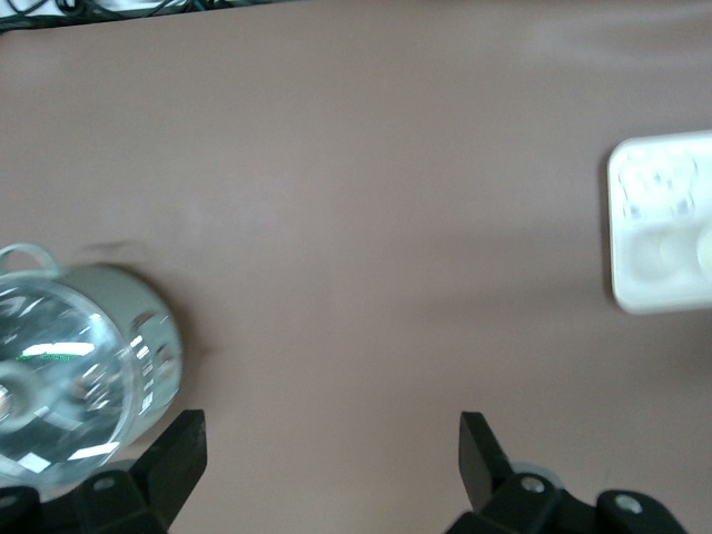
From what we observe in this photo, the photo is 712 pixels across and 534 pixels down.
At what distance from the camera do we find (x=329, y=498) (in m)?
0.620

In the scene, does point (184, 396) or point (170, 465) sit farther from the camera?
point (184, 396)

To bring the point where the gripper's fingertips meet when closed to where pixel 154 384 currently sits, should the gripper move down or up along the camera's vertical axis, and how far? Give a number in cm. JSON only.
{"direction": "down", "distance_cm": 6.9}

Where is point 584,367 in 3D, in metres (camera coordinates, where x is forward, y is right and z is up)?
(0.596, 0.313, -0.133)

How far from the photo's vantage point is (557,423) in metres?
0.603

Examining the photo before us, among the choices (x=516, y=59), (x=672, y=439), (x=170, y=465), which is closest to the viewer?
(x=170, y=465)

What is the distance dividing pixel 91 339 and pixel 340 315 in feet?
1.023

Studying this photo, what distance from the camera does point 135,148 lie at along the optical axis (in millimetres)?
578

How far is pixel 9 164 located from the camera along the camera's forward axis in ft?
1.914

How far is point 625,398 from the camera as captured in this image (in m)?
0.599

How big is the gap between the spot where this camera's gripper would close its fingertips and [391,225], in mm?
439

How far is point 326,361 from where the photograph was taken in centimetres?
60.1

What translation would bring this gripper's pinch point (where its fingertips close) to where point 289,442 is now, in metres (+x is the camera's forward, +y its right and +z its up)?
(0.449, -0.089, -0.181)

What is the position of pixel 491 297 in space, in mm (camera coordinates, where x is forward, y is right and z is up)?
(589, 180, -35)

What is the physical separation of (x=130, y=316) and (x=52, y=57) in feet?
1.227

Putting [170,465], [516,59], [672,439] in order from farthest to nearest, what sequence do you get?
[672,439] → [516,59] → [170,465]

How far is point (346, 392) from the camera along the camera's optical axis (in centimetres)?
60.5

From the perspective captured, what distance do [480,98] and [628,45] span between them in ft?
0.663

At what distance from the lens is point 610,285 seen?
0.584 m

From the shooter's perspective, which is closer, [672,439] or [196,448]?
[196,448]

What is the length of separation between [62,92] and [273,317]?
413 mm

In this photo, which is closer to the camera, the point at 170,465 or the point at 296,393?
the point at 170,465

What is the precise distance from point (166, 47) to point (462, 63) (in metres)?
0.391

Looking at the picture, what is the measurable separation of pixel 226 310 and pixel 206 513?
0.998 feet

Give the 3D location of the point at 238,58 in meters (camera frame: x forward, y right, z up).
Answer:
(0.565, -0.160, 0.282)

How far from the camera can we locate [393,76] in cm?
56.4

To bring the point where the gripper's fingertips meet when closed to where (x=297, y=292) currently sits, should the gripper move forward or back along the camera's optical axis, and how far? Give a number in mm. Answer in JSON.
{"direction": "forward", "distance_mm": 429}
